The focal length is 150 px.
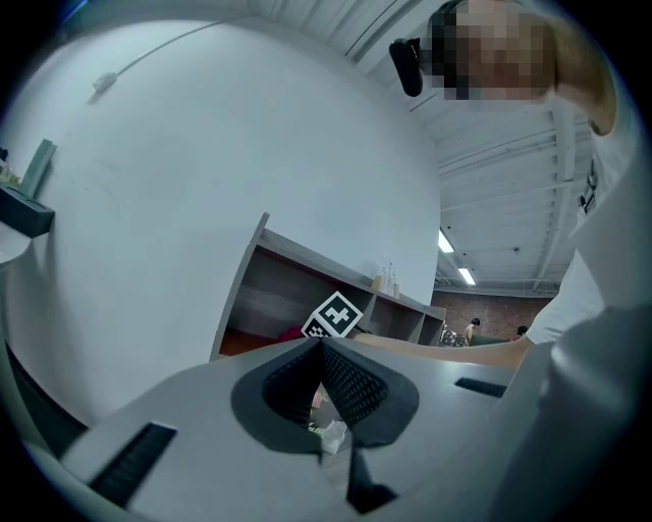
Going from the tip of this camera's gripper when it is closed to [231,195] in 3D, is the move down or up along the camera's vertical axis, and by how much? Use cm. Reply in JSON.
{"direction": "up", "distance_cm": 22.1}

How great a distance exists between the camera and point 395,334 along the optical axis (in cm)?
57.9

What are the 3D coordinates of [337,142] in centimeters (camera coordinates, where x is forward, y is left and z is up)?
(51.6, -4.9, 46.4)

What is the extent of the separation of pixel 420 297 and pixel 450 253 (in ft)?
10.897

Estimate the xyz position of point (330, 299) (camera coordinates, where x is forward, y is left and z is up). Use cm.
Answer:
(26.3, -0.9, -6.8)

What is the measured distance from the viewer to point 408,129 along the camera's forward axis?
85.1 cm

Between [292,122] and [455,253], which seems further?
[455,253]

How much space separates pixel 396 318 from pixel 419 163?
100.5 cm

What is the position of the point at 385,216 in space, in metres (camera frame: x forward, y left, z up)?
(0.618, -0.258, 0.187)

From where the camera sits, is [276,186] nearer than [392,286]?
Yes

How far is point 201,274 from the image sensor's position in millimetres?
303

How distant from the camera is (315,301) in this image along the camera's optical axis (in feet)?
1.456

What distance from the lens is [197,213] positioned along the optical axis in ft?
0.988

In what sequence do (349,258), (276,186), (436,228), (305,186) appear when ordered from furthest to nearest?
(436,228) → (349,258) → (305,186) → (276,186)

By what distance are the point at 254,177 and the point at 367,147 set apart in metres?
0.534

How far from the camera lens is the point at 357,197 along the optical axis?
54.3 centimetres

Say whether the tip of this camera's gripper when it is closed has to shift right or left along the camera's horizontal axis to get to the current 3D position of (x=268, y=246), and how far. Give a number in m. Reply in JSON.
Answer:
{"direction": "left", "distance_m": 0.110}

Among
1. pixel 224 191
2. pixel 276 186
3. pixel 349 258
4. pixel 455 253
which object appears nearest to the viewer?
pixel 224 191

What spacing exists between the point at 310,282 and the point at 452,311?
249.82 inches

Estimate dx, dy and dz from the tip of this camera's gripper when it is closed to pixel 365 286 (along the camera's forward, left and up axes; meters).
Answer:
(0.262, -0.091, -0.013)

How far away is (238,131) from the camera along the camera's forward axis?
34.3 cm

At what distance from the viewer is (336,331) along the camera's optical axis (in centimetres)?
22.8

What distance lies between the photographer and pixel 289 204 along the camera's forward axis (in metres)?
0.418

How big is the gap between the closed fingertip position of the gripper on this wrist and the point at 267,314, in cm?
32.2

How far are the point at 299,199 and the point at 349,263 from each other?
26.2 centimetres

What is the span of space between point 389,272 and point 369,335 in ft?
1.139
